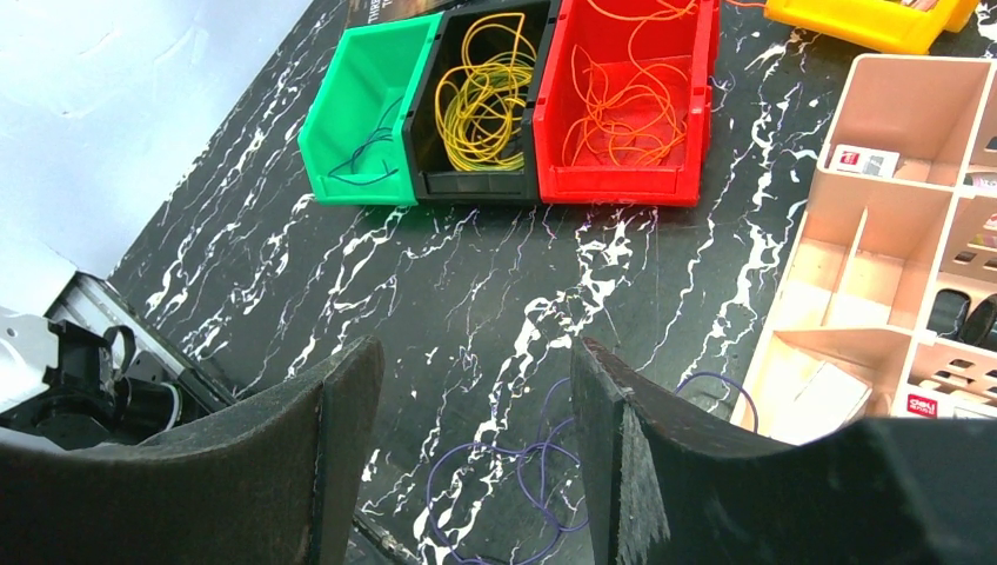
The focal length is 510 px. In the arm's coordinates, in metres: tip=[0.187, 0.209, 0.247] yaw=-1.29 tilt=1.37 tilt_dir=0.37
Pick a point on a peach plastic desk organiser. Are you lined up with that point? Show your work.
Peach plastic desk organiser: at (822, 294)
Going straight down, the gripper lands at: (622, 460)
Offset right in the picture ≈ 0.141 m
Offset up in the picture ≈ 0.089 m
Picture right, in the arm's axes = (cos(yaw), sin(yaw)) = (cos(-1.29), sin(-1.29)) = (0.277, -0.961)
Picture up, in the arm's axes = (-sin(yaw), cos(yaw)) = (0.961, 0.277)
Move = offset right × picture right + offset up × picture up = 0.141 × (0.277, -0.961) + 0.089 × (0.961, 0.277) = (0.125, -0.111) m
Target = tip + move = (0.187, 0.209) + (0.125, -0.111) = (0.312, 0.098) m
Distance to move = √(0.125² + (-0.111)²) = 0.167 m
Lined up (within 0.02 m)? 0.167 ≥ 0.02, so no
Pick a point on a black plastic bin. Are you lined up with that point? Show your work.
Black plastic bin: at (476, 187)
Going straight down, the gripper lands at: (622, 460)
Offset right in the picture ≈ -0.089 m
Offset up in the picture ≈ 0.223 m
Picture right, in the arm's axes = (cos(yaw), sin(yaw)) = (cos(-1.29), sin(-1.29)) = (0.277, -0.961)
Picture up, in the arm's axes = (-sin(yaw), cos(yaw)) = (0.961, 0.277)
Move = offset right × picture right + offset up × picture up = -0.089 × (0.277, -0.961) + 0.223 × (0.961, 0.277) = (0.190, 0.147) m
Target = tip + move = (0.187, 0.209) + (0.190, 0.147) = (0.377, 0.356) m
Distance to move = √(0.190² + 0.147²) = 0.240 m
Lined up (within 0.02 m)? 0.240 ≥ 0.02, so no
